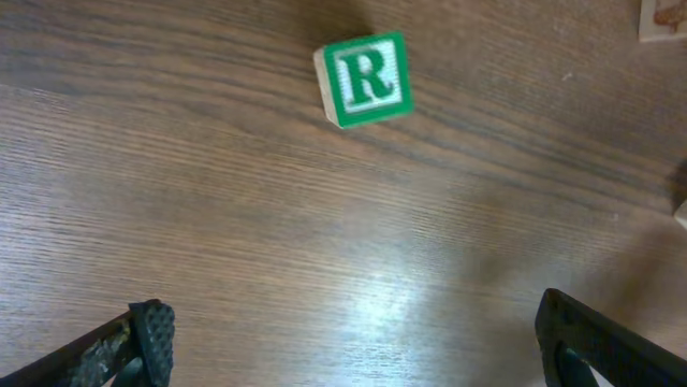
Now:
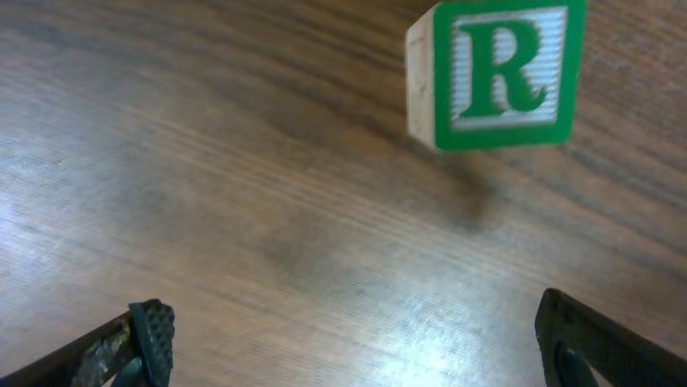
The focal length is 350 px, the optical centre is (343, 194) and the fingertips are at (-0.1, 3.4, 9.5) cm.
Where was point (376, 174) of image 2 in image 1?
[311, 149]
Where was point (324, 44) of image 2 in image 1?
[262, 69]
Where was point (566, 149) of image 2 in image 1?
[427, 114]
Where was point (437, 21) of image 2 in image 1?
[326, 55]
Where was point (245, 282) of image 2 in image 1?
[235, 240]
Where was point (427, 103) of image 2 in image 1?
[331, 100]
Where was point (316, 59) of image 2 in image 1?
[258, 80]
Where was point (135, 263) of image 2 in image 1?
[151, 242]
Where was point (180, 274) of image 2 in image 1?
[186, 244]
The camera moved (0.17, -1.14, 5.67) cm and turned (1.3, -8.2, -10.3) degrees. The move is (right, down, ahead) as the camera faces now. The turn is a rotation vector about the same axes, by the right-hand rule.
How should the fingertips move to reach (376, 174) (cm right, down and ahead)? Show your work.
In image 1: (311, 149)
Lens distortion: small
With the camera's turn undone = (311, 149) rotated by (-1.3, 8.2, 10.3) degrees = (369, 157)
Shift in y = 157 - 174 = -17 px
Pixels from centre = 157 - 194 = -37 px
Depth = (focal length * move down - pixels from centre * move ahead) / shift = (350 * (-1.14) - (-37) * 5.67) / (-17) = (-399 - (-209.79)) / (-17) = -189.21 / (-17) = 11.1 cm
Right of the camera = (x - centre x) * depth / focal length = (376 - 343) * 11.1 / 350 = 1.0 cm
Down from the camera = (y - centre y) * depth / focal length = (174 - 194) * 11.1 / 350 = -0.6 cm
From the fingertips = (right, down, depth) - fingertips = (1.0, -0.6, 11.1) - (-0.1, 3.4, 9.5) = (1.1, -4.0, 1.6) cm
Between the fingers? no
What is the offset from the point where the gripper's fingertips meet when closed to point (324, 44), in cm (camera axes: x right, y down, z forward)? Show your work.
In image 1: (262, 69)
Lens distortion: small
With the camera's turn undone = (262, 69) rotated by (-1.3, 8.2, 10.3) degrees = (336, 72)
Shift in y = 72 - 44 = 28 px
Pixels from centre = 72 - 194 = -122 px
Depth = (focal length * move down - pixels from centre * move ahead) / shift = (350 * (-1.14) - (-122) * 5.67) / 28 = (-399 - (-691.74)) / 28 = 292.74 / 28 = 10.5 cm
Right of the camera = (x - centre x) * depth / focal length = (324 - 343) * 10.5 / 350 = -0.6 cm
Down from the camera = (y - centre y) * depth / focal length = (44 - 194) * 10.5 / 350 = -4.5 cm
From the fingertips = (right, down, depth) - fingertips = (-0.6, -4.5, 10.5) - (-0.1, 3.4, 9.5) = (-0.5, -7.9, 1.0) cm
Between the fingers? no
